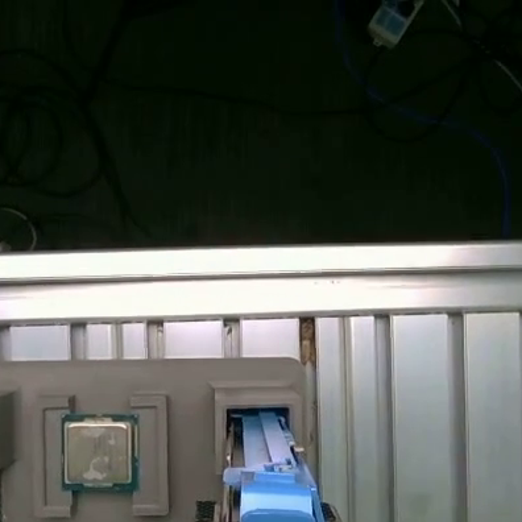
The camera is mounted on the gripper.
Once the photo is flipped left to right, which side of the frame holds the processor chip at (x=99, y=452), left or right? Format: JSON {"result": "right"}
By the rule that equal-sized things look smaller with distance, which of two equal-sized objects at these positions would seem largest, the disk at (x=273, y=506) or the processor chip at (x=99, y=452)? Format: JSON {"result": "the disk"}
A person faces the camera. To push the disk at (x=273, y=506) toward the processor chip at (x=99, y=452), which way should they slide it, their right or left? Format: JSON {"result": "right"}
